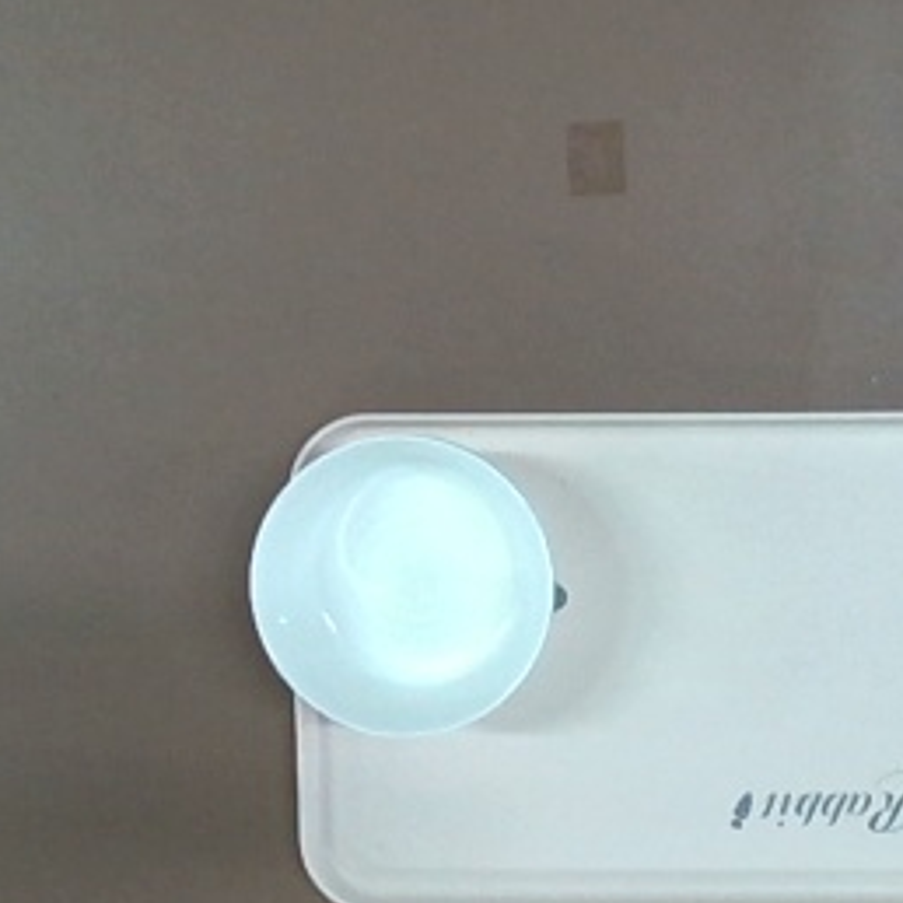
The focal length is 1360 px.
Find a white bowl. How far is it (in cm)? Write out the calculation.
Location: (400, 568)
Edge pixels: (250, 586), (551, 586)
Apparent size = 551 - 250 = 301 px
Real size ~ 12.0 cm
Distance = focal length * real size / apparent size = 1360 * 12.0 / 301 = 54.2 cm
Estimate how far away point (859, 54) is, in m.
0.556
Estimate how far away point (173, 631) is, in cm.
59.5
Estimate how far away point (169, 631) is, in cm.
59.5
